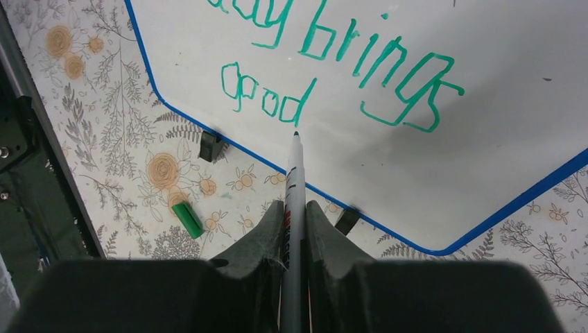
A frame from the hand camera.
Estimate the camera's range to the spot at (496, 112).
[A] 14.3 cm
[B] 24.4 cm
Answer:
A
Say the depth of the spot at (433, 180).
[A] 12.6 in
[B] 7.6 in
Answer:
B
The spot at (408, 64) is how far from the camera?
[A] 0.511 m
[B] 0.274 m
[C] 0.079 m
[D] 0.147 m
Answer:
D
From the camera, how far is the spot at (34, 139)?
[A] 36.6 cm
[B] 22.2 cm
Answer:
A
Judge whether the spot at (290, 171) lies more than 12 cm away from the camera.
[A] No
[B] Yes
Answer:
B
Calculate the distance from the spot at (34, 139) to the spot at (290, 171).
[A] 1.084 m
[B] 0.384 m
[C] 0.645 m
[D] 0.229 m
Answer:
B
